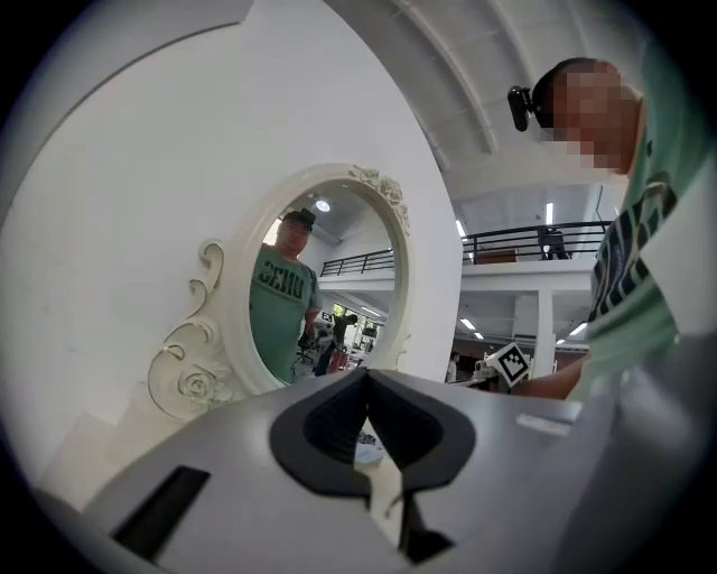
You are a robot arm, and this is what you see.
Q1. Could you tell me how far apart pixel (481,169) and pixel (491,179) really are?
a: 47.8 cm
b: 30.9 cm
A1. a

Q2. Could you tell me how far apart pixel (431,195) and pixel (438,214) really are?
a: 6.3 cm
b: 11.9 cm
A2. b

Q3. Could you tell me how far apart pixel (232,391) and pixel (478,285) really are?
a: 161.0 cm
b: 73.4 cm
c: 353.3 cm
A3. c

